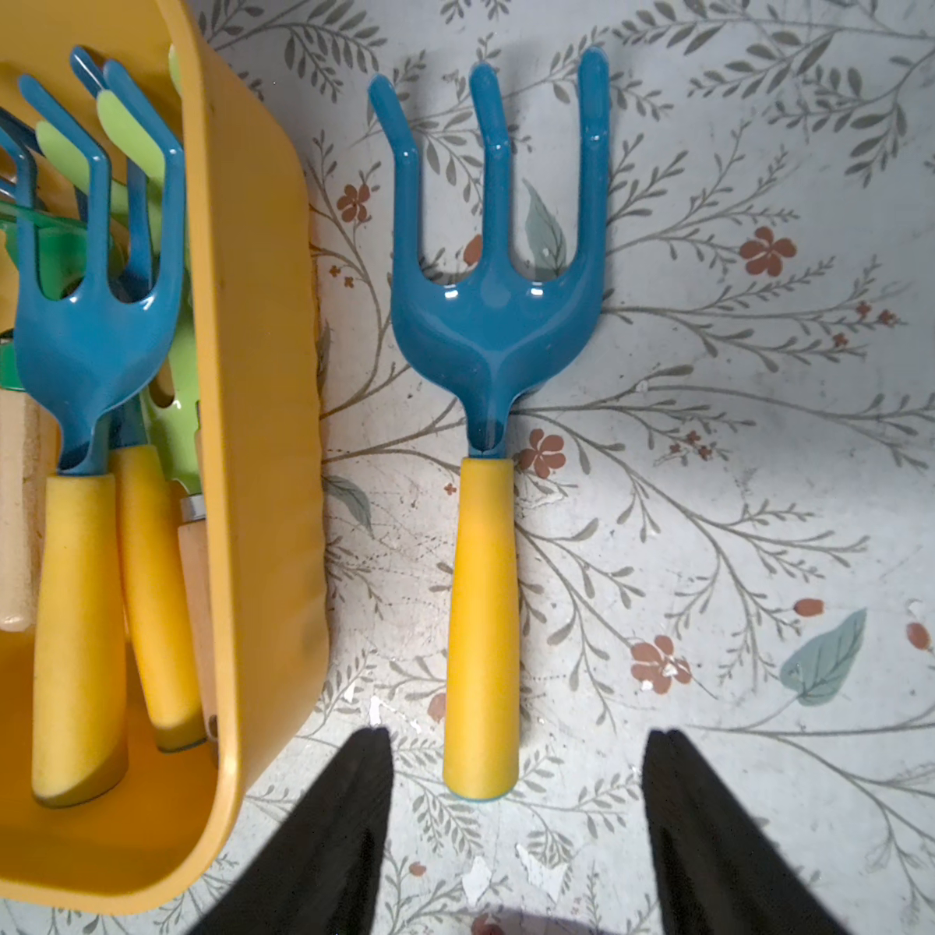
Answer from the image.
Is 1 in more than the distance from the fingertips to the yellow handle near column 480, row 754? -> no
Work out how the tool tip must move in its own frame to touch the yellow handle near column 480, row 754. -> left: 0.6 in, down: 2.6 in and forward: 1.9 in
